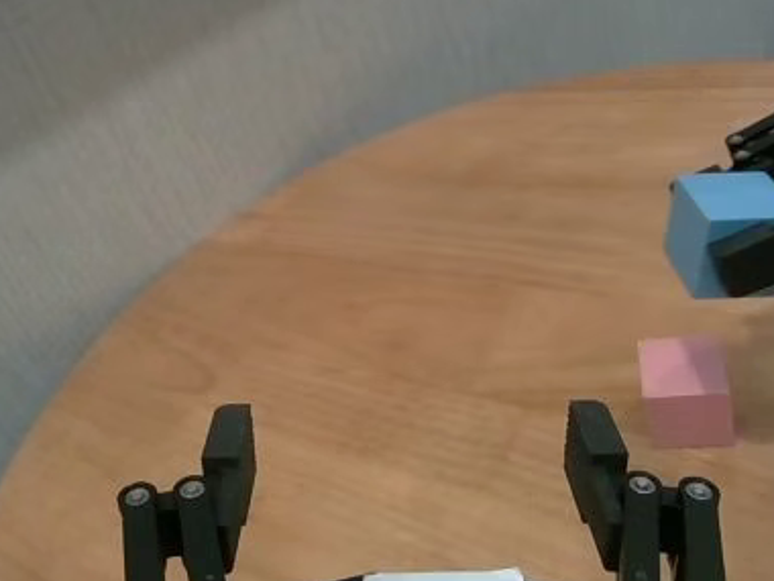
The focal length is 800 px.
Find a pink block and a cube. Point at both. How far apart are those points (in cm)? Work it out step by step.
Pink block: at (683, 372), depth ≈ 30.0 cm
Cube: at (715, 204), depth ≈ 25.0 cm
Difference across the image ≈ 6.3 cm
Depth difference = 30.0 − 25.0 = 5.0 cm
Total distance = √(difference across the image² + depth difference²) = √(6.3² + 5.0²) = 8.0 cm
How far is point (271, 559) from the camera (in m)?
0.326
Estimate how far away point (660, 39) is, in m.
0.900
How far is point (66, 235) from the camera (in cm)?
49.3
